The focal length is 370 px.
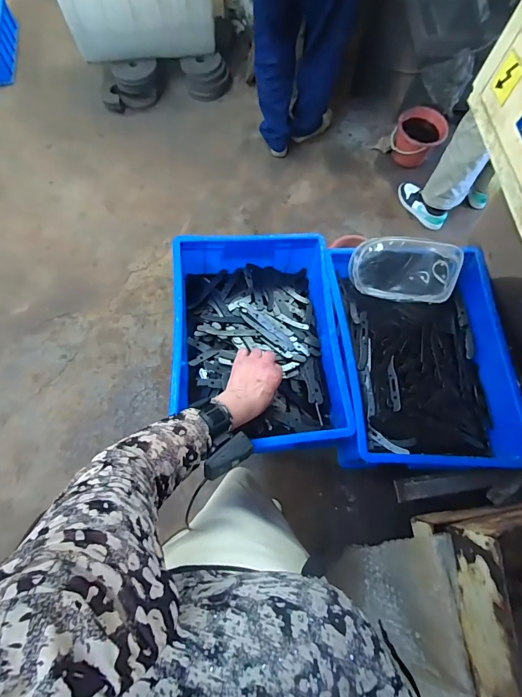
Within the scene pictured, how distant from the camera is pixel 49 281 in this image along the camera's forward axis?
1.52 meters

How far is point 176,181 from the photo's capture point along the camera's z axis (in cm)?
168.8

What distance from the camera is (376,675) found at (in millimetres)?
257

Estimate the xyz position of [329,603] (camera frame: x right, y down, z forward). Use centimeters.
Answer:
(5.2, 19.3, 27.8)

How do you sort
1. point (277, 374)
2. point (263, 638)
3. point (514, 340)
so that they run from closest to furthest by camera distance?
point (263, 638) < point (277, 374) < point (514, 340)

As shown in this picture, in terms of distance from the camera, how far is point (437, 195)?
153.2 cm

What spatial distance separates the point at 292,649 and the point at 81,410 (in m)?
1.28

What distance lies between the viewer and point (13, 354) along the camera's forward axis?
141.2cm

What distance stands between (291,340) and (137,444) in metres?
0.39

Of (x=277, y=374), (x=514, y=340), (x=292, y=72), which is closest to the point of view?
(x=277, y=374)

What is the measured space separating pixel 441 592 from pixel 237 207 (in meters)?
1.51

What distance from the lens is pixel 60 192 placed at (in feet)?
5.19

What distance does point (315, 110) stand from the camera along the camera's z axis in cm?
165.4

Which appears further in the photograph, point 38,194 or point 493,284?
point 38,194

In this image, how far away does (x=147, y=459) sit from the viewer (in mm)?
377

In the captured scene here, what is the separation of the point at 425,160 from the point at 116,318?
5.033 ft

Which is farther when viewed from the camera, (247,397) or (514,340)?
(514,340)

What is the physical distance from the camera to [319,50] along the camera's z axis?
1.39 m

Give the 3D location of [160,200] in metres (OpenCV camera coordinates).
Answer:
(-0.444, -0.653, 1.621)

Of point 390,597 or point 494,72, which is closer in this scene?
point 494,72

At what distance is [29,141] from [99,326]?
989 mm

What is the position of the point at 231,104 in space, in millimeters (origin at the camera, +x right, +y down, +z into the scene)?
(-147, -1229, 1850)

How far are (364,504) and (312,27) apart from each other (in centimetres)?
169.9
